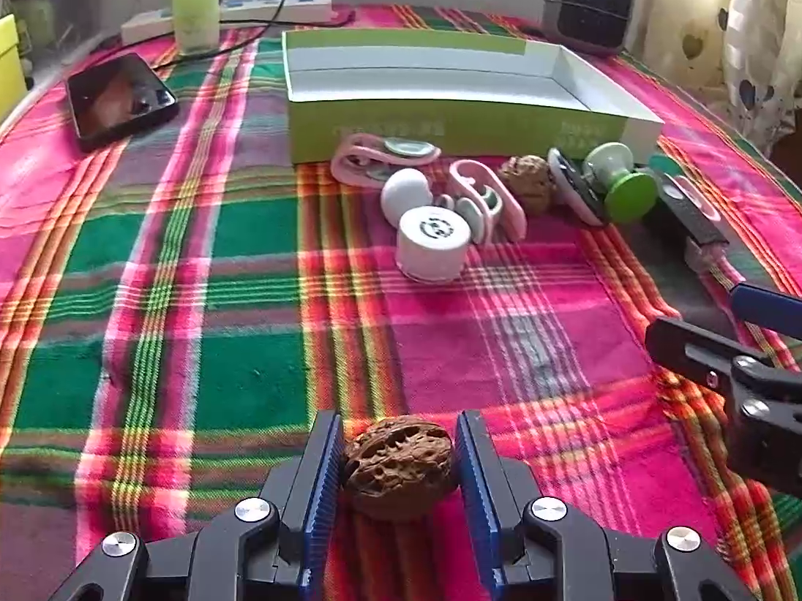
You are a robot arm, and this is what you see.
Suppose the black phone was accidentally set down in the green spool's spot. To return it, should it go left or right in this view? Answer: Left.
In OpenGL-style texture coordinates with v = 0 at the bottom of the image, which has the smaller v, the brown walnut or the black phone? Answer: The brown walnut.
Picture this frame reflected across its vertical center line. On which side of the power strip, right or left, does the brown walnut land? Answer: Left.
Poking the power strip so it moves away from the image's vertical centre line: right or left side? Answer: Right.
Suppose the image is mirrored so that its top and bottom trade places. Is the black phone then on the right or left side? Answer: Left.
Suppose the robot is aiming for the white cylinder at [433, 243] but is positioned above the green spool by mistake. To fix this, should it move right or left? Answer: Left.
